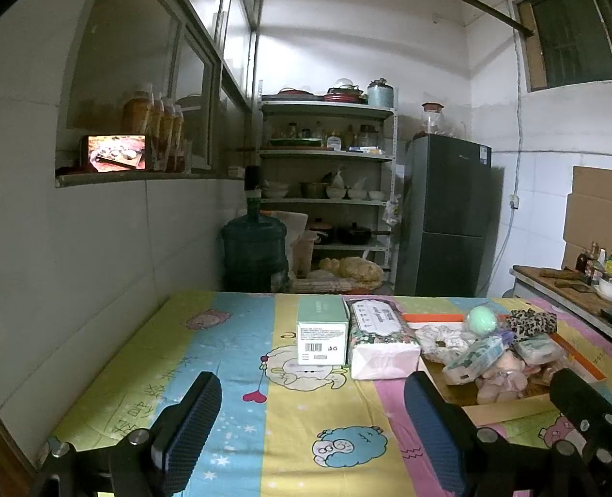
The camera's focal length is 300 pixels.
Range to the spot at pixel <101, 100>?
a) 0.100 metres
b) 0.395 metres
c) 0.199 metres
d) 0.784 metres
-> b)
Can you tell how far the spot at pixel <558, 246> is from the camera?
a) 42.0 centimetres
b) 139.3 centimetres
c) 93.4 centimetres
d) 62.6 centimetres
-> b)
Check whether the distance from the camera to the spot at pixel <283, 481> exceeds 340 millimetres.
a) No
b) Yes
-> a)
